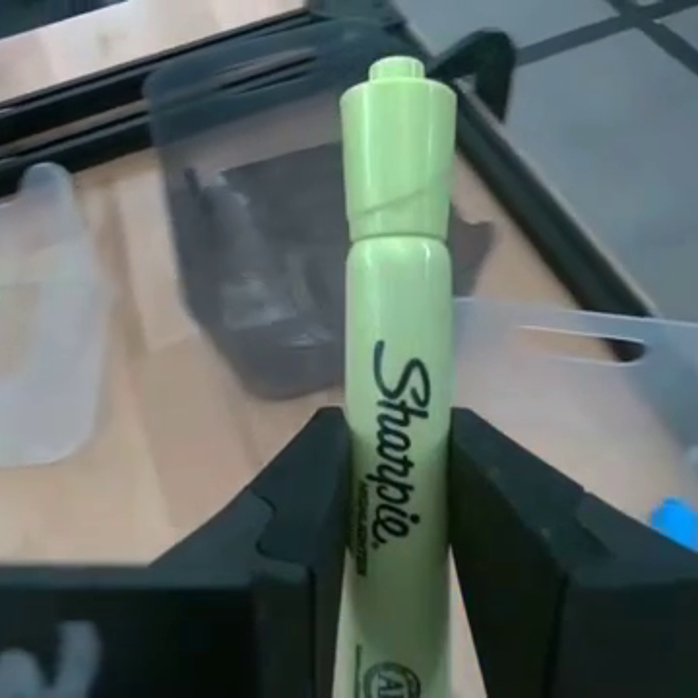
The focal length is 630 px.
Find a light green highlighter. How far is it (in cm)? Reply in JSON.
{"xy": [400, 105], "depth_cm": 9.4}
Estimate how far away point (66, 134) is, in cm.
43.8
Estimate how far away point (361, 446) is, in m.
0.095
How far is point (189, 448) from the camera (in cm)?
32.2
